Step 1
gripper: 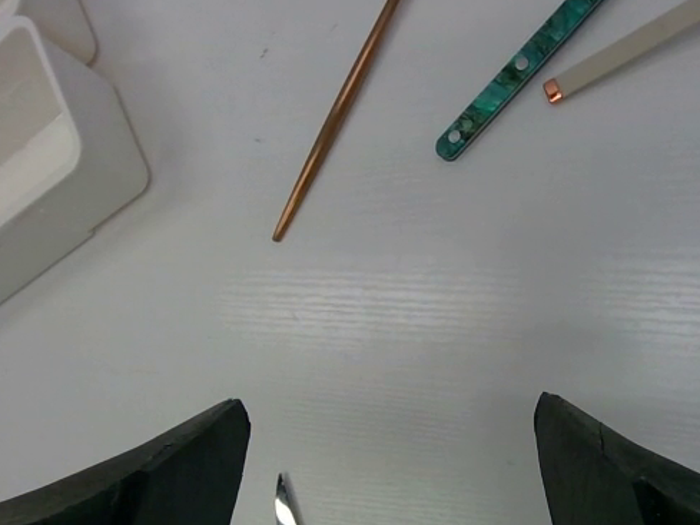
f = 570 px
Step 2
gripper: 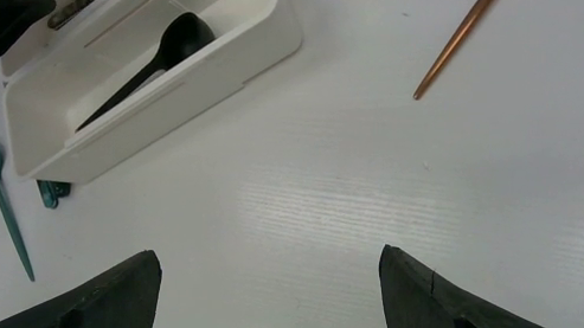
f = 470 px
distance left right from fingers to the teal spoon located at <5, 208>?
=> 28.1 centimeters to the left
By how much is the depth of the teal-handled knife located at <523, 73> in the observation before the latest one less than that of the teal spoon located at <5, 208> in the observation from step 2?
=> 20.9 centimeters
